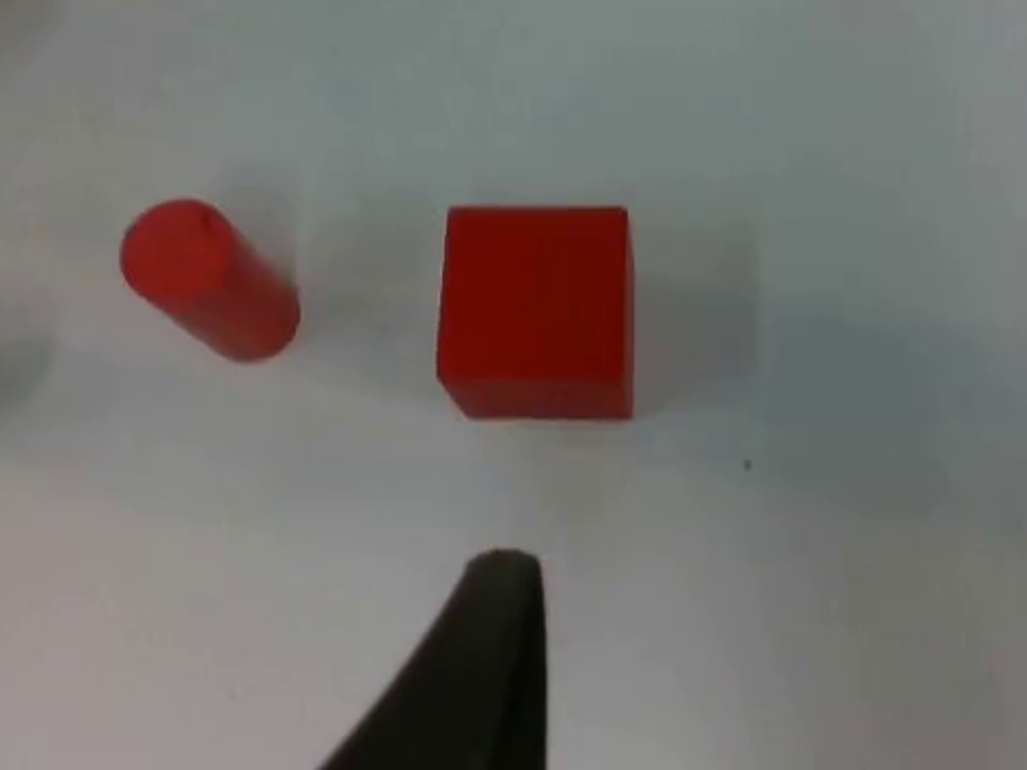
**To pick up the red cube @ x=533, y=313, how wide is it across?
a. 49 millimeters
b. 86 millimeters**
a

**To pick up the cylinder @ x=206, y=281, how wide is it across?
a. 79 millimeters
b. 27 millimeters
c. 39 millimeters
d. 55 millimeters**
b

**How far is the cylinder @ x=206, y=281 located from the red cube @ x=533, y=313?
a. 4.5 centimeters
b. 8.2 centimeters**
b

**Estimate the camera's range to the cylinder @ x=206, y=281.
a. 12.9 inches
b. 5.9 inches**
a

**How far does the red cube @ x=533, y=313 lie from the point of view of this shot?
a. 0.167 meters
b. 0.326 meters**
b

